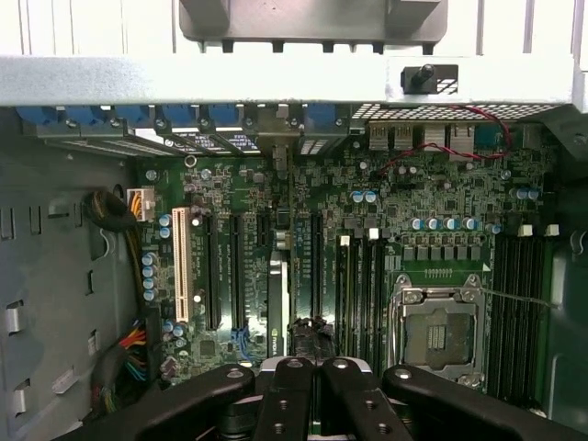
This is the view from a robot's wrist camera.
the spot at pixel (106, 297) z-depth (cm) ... 24
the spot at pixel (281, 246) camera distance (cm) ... 22
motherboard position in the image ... (441, 197)
